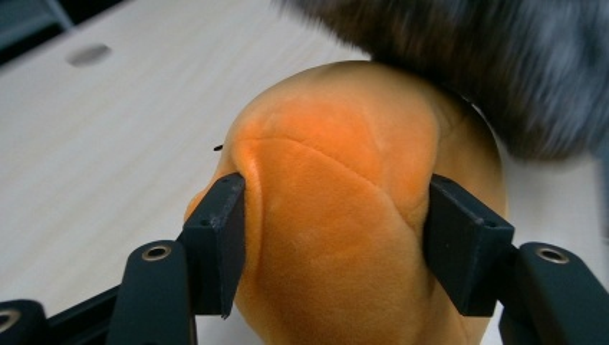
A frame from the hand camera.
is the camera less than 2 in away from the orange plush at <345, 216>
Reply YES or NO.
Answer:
NO
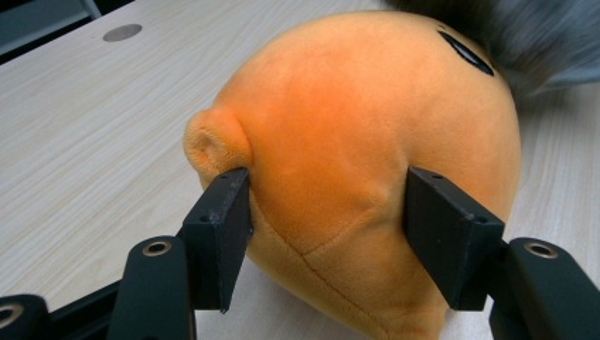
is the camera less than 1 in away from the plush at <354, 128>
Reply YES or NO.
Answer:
NO
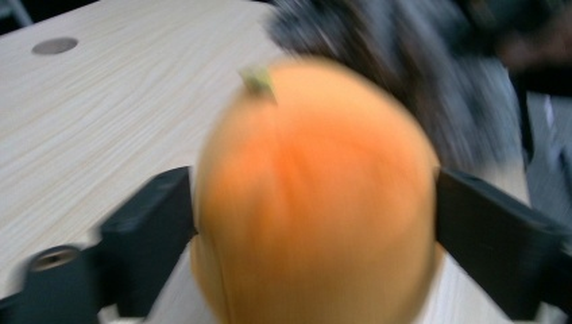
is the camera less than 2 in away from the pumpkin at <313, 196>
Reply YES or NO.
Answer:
NO
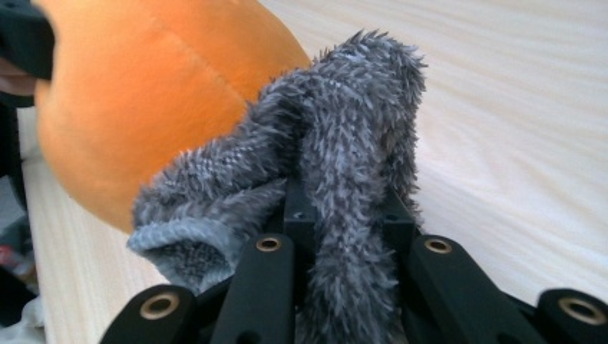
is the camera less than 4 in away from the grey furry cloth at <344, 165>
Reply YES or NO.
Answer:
YES
